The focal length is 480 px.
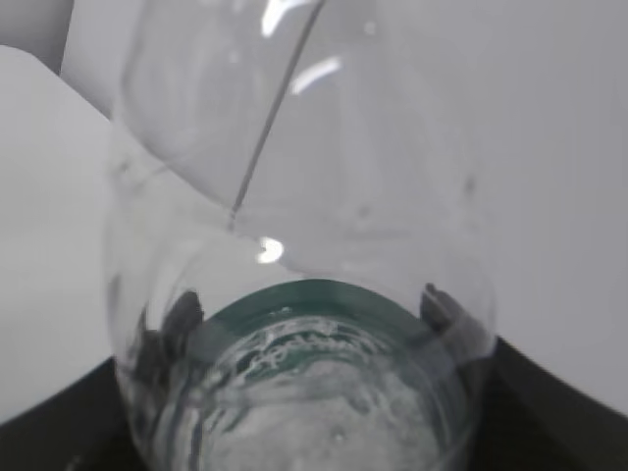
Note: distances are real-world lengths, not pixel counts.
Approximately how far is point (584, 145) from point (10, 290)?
34.9cm

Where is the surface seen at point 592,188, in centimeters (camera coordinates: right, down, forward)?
(15.9, -1.7, 28.0)

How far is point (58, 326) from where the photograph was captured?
0.281 m

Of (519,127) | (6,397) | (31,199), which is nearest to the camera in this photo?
(6,397)

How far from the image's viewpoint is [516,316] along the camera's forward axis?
1.040ft

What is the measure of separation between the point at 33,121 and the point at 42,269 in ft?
0.770

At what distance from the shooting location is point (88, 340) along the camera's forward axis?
0.279m

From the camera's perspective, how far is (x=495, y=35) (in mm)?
294

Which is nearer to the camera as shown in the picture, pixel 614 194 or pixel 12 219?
pixel 614 194

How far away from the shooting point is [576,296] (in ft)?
0.967

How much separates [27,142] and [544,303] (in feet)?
1.472

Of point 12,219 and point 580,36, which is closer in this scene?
point 580,36

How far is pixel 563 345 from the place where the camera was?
30.4 centimetres

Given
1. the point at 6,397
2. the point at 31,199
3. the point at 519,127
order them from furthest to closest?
the point at 31,199 → the point at 519,127 → the point at 6,397

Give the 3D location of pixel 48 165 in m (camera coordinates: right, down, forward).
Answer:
(-0.233, -0.046, 0.423)

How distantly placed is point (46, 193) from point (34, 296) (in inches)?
4.83

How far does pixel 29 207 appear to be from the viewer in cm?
36.6

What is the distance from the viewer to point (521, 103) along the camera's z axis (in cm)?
29.3

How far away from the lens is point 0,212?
35.2cm

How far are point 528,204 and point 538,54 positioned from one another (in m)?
0.089

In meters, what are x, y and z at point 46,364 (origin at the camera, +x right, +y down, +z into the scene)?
(-0.143, 0.078, 0.257)

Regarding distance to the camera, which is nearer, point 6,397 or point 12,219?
point 6,397

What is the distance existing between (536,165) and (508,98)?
0.044 meters
